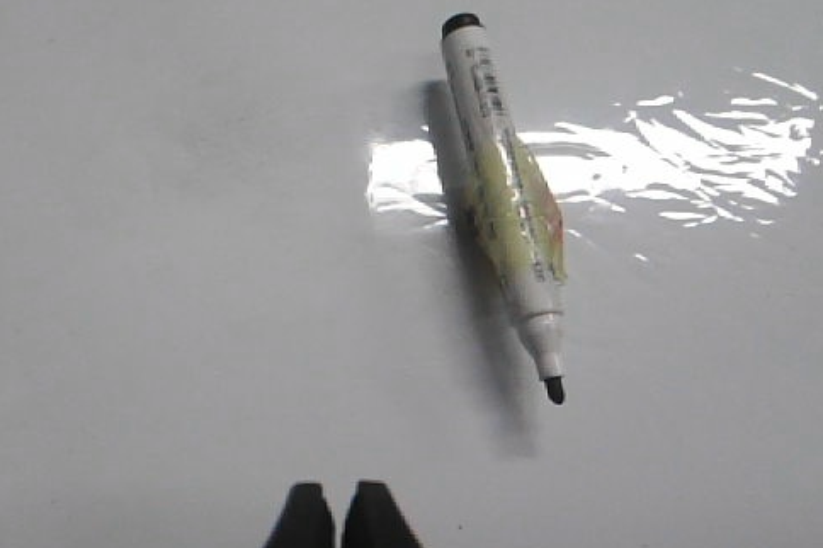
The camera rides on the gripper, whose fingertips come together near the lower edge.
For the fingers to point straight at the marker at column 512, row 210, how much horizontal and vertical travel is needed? 0.054 m right; 0.011 m up
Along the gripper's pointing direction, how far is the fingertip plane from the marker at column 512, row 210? 0.145 m
